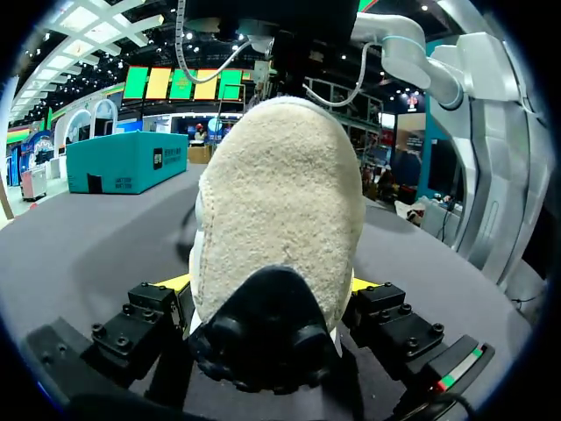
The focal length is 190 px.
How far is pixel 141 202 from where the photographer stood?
29.8 centimetres

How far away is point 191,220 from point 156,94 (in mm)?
6045

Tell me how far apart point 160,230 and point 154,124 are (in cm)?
576.2

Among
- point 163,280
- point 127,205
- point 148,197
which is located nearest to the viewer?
point 163,280

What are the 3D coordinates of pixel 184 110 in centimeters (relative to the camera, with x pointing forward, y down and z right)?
(427.4, -278.4, -250.5)

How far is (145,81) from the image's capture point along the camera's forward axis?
360.4 cm

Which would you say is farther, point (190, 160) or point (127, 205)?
point (190, 160)

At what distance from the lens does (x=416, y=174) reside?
2.635 m

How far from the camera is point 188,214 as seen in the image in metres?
0.273

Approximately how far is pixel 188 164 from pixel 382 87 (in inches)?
163.68

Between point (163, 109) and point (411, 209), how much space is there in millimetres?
6178

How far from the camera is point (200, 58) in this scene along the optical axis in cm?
385.9

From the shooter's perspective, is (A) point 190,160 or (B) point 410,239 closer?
(B) point 410,239

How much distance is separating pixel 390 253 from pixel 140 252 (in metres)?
0.307

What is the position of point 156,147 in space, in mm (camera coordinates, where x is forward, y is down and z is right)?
(390, -156, -300)

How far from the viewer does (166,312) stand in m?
0.063

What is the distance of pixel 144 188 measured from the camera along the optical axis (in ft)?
1.166

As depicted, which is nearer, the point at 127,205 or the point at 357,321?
the point at 357,321

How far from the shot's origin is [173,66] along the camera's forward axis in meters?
3.709

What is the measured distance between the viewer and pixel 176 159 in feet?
1.796

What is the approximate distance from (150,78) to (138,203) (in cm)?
623.4

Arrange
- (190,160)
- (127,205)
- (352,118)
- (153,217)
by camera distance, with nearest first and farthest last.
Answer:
(153,217) < (127,205) < (352,118) < (190,160)

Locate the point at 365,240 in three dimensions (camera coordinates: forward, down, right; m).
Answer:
(0.243, 0.047, 0.134)
